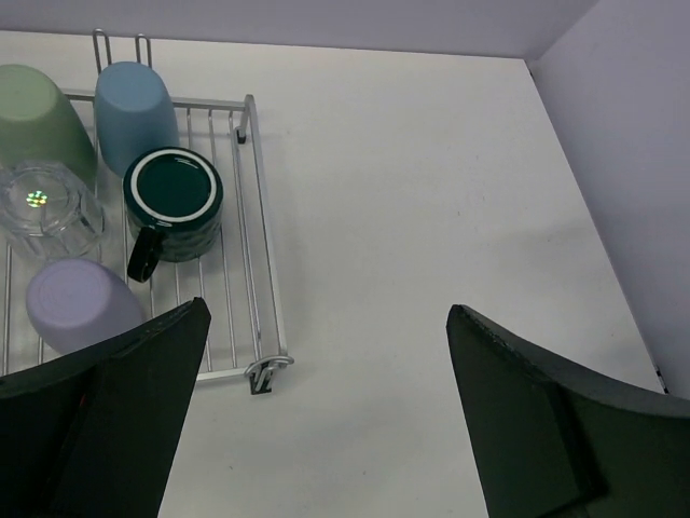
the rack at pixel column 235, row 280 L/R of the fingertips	Left.
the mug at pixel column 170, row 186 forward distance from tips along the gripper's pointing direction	7.8 in.
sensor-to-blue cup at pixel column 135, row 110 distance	13.8 in.
